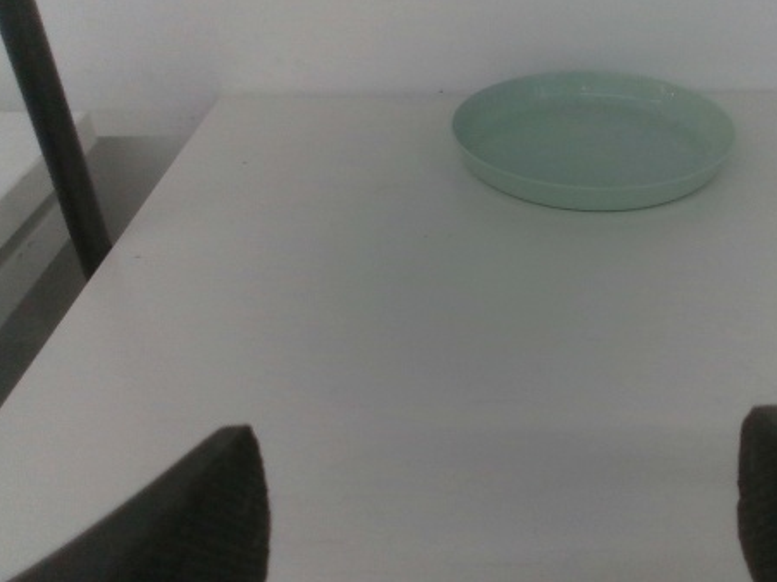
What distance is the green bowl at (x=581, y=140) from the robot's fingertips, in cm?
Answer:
45.0
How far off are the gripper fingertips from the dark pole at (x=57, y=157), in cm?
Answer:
37.9
